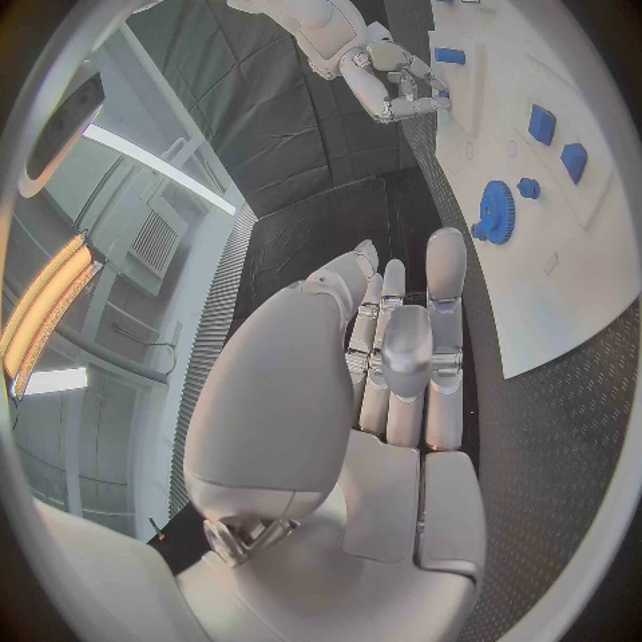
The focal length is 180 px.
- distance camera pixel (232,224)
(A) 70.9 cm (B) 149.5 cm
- B
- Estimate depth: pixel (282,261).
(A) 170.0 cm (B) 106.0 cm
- B
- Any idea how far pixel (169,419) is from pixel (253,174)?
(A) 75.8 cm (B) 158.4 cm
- B
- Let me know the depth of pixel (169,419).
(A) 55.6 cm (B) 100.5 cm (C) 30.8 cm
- B
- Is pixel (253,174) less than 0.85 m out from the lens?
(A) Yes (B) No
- B
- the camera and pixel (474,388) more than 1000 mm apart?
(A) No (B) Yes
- A
